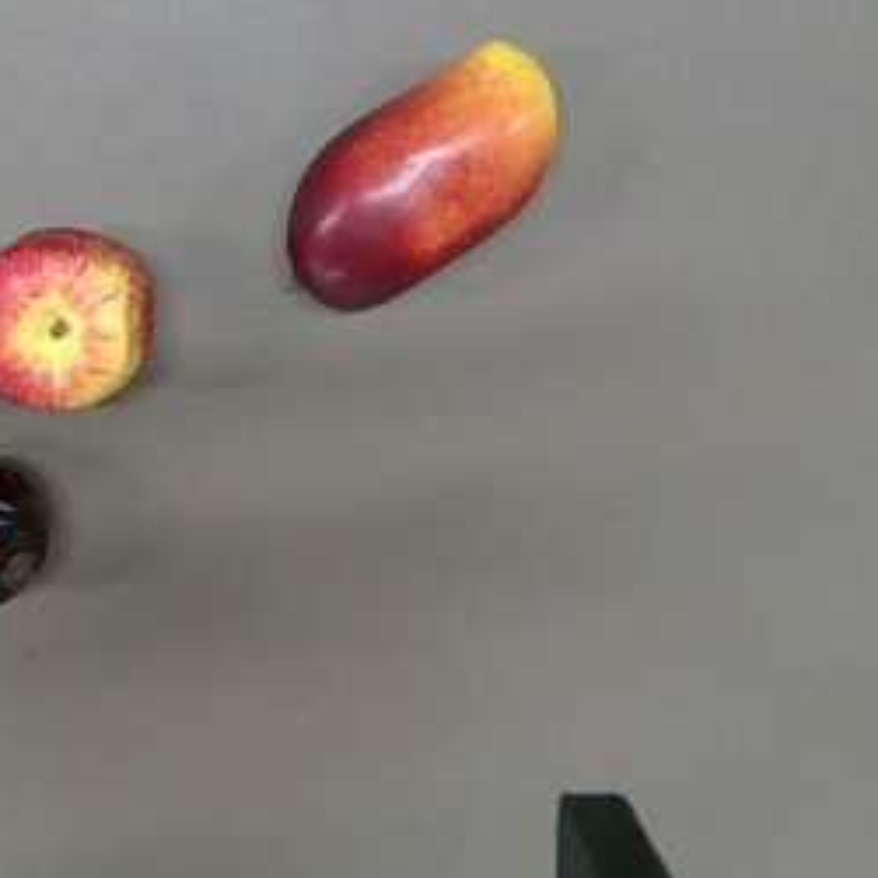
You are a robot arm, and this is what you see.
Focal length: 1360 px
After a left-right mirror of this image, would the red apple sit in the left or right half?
right
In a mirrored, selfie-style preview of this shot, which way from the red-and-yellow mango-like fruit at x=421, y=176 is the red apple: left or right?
right
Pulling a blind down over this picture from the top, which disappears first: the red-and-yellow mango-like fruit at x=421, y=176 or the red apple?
the red-and-yellow mango-like fruit
